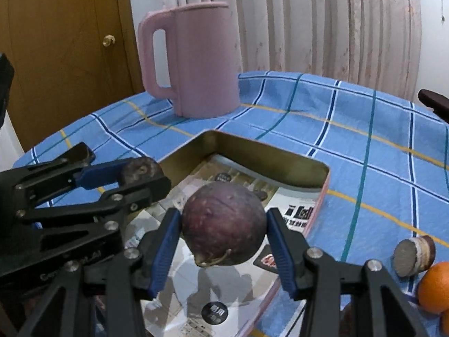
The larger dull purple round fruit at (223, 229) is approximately 4.4 cm in width.
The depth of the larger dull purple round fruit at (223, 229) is 9.5 cm.
